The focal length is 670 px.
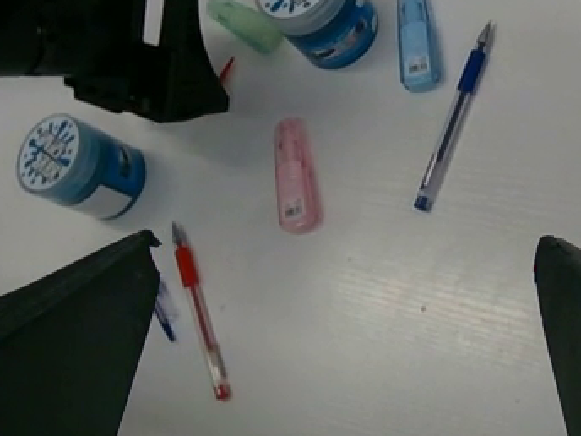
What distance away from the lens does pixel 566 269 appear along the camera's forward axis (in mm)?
122

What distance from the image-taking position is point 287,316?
44.9cm

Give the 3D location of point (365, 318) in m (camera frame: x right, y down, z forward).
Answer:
(0.048, 0.063, 0.421)

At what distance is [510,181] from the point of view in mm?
396

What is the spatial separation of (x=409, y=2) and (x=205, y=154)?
19.3 cm

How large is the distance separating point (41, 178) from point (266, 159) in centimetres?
16.1

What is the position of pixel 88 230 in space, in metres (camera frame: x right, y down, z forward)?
(-0.161, 0.009, 0.560)

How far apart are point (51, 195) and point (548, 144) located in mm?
347

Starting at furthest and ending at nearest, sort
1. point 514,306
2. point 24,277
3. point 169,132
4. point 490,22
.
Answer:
1. point 24,277
2. point 169,132
3. point 490,22
4. point 514,306

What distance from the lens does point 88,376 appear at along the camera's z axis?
4.81 inches

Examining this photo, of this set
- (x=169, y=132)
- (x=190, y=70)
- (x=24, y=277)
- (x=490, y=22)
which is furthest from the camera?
(x=24, y=277)

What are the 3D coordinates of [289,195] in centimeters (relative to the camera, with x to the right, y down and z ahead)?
(0.0, -1.6, 45.9)

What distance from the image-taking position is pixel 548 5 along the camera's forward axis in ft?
1.350

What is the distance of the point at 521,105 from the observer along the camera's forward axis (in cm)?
40.5

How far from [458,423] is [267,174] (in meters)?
0.216

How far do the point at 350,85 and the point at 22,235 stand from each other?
1.039 ft

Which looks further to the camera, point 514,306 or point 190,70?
point 190,70

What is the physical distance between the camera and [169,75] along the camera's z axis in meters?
0.443

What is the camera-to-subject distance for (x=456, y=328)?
390 millimetres

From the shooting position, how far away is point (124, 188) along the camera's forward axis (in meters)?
0.528

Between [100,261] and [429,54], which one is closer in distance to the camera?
[100,261]

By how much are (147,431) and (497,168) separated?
297mm

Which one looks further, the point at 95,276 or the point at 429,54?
the point at 429,54
